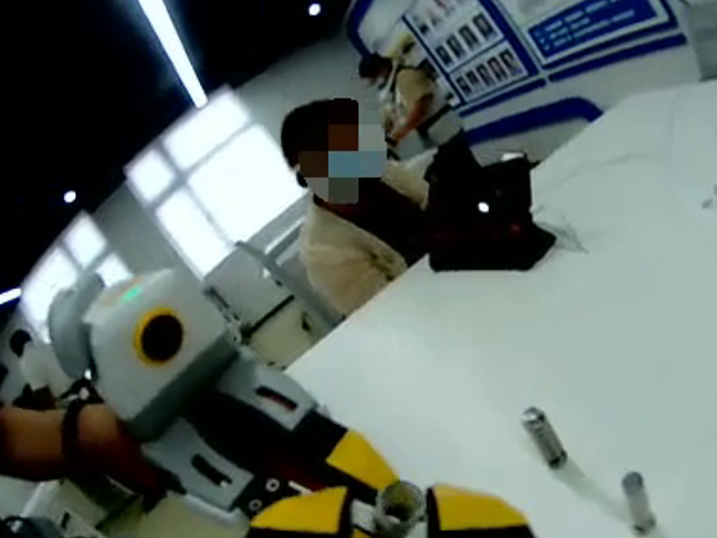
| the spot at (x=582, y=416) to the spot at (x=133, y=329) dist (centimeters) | 29 |
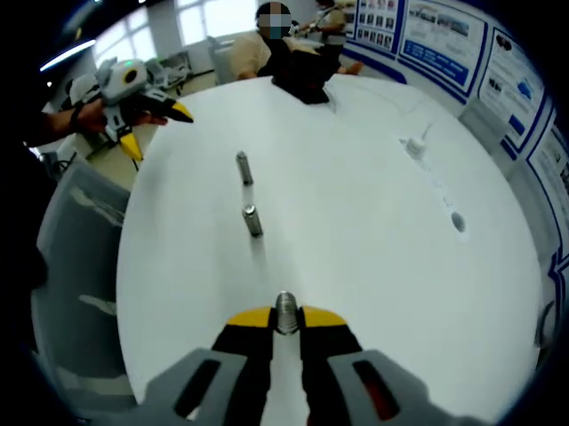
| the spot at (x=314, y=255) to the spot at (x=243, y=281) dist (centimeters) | 9 |
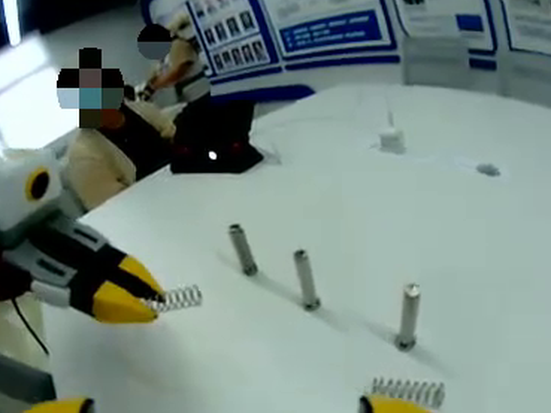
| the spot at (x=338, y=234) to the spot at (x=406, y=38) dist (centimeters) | 191 |
